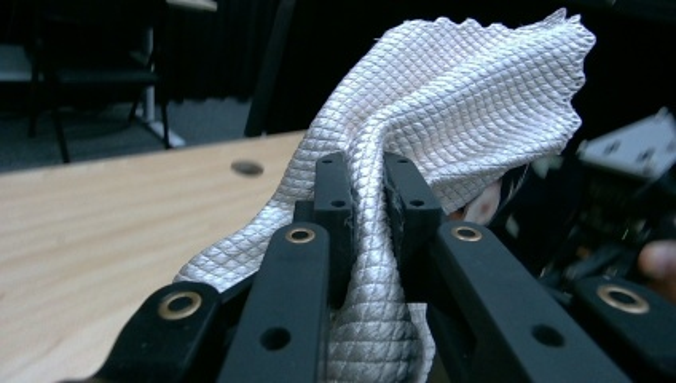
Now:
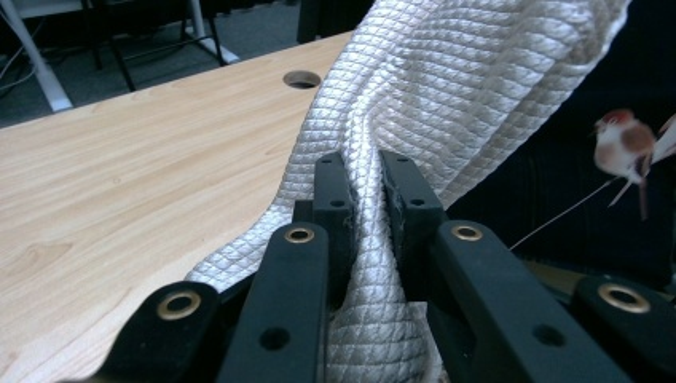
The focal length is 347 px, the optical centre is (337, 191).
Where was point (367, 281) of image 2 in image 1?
moved
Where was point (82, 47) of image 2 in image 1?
[16, 113]
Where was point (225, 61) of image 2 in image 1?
[171, 145]
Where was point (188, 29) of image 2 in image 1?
[138, 111]
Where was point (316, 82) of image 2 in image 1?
[260, 171]
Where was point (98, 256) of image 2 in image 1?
[30, 307]
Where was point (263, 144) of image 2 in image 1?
[207, 218]
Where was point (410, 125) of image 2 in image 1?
hidden
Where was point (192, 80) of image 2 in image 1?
[146, 158]
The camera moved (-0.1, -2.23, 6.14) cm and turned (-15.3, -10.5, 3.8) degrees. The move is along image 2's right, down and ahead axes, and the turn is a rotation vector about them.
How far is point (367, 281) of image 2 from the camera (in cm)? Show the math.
Match in image 1: it moved, so can't triangulate
Estimated depth ≈ 8.2 cm
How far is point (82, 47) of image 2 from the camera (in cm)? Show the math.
Match in image 1: (16, 113)
Lens distortion: small
Without the rotation = (16, 113) rotated by (15.3, 10.5, -3.8) degrees = (90, 45)
Disparity in x = 90 - 82 = 8 px, too small to triangulate
Estimated depth ≈ 166.8 cm
